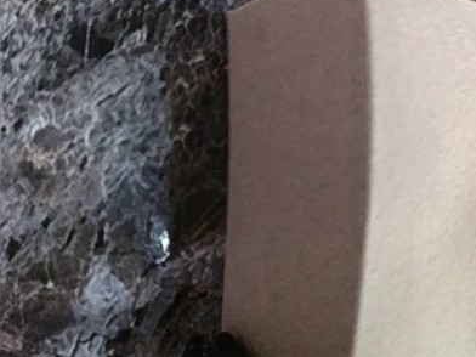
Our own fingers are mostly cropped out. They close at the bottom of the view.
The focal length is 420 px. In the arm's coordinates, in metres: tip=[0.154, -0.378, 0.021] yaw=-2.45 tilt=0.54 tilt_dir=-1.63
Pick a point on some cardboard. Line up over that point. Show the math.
Cardboard: at (404, 166)
Spot straight below the gripper: (199, 334)
Gap right in the image ≈ 0.020 m
Gap up in the image ≈ 0.048 m
Image right, in the arm's axes = (cos(yaw), sin(yaw)) = (cos(-2.45), sin(-2.45)) = (-0.770, -0.638)
Image up, in the arm's axes = (-sin(yaw), cos(yaw)) = (0.638, -0.770)
Move = gap right × image right + gap up × image up = 0.020 × (-0.770, -0.638) + 0.048 × (0.638, -0.770) = (0.015, -0.050) m
Goal = tip + move = (0.154, -0.378) + (0.015, -0.050) = (0.169, -0.428) m
Length of the move = √(0.015² + (-0.050)²) = 0.052 m
Lined up already (within 0.02 m)? 0.052 ≥ 0.02, so no
